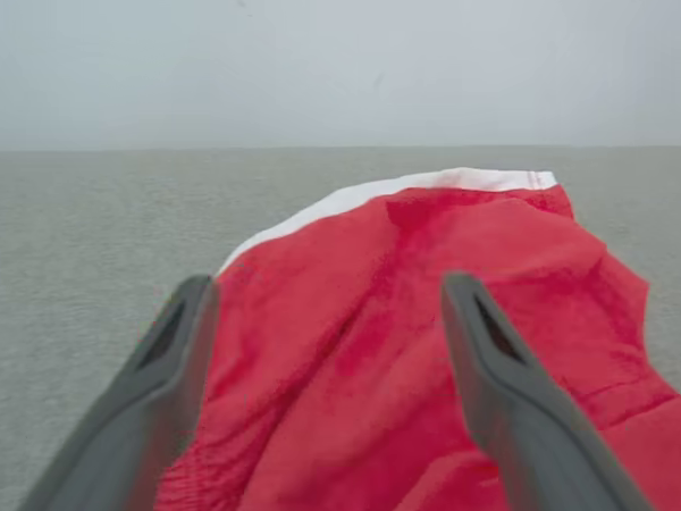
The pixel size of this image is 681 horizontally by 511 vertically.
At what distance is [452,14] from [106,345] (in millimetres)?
505

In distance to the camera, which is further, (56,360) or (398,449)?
(56,360)

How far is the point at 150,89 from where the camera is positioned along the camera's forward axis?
0.53m

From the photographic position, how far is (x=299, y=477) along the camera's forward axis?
0.16 m

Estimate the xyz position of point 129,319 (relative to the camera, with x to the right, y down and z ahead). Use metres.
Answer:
(-0.092, 0.028, 0.244)

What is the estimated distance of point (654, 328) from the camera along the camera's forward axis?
0.940 ft

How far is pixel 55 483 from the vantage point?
0.215 ft

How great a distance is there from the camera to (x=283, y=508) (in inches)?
6.19

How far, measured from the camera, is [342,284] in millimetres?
207

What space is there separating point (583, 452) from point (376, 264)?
0.514 ft

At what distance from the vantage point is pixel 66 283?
0.26 meters

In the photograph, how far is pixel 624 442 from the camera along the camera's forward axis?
209 mm

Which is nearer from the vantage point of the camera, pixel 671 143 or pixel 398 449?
pixel 398 449

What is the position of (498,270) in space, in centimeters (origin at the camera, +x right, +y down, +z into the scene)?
(6.4, 0.6, 23.5)

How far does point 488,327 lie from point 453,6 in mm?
564

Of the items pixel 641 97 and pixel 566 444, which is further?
pixel 641 97

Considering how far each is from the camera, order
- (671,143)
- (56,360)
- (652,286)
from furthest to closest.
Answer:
1. (671,143)
2. (652,286)
3. (56,360)

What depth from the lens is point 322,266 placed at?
0.21 meters

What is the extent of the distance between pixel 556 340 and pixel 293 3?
0.42 metres

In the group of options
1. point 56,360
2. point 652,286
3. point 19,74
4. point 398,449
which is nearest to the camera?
point 398,449

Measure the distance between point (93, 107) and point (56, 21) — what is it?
8.5 cm

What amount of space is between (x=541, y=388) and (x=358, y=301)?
0.435 feet

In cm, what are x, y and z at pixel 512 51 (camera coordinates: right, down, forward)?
(19.6, -23.2, 63.0)
